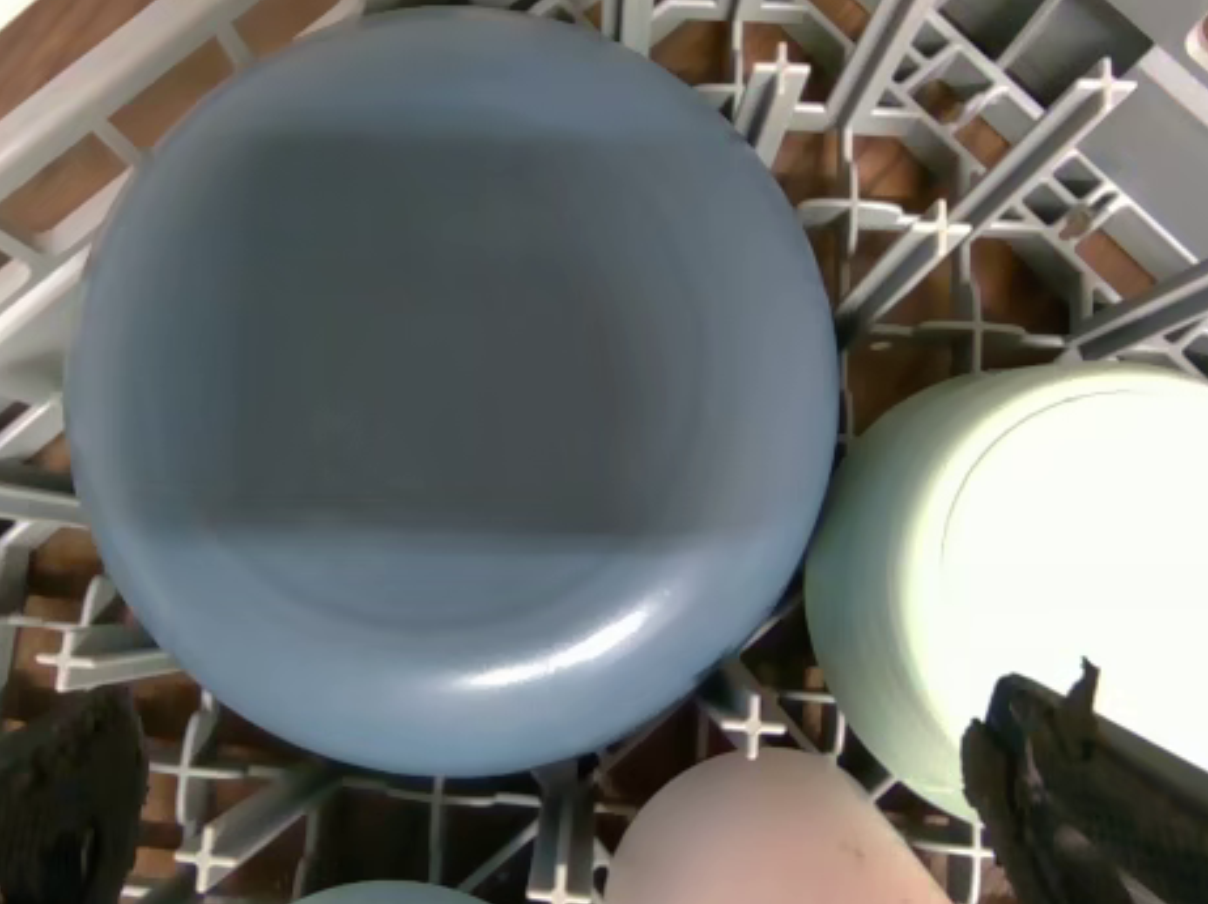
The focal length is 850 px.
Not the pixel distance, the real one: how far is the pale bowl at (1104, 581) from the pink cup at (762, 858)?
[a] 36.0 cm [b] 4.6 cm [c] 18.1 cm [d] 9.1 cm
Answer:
d
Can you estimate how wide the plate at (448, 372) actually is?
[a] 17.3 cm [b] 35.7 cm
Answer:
a
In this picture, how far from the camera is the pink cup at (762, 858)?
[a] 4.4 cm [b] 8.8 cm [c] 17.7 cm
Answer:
c
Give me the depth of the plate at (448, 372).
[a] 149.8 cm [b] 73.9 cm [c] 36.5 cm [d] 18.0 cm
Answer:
d
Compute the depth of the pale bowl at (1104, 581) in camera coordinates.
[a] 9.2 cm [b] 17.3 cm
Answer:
b
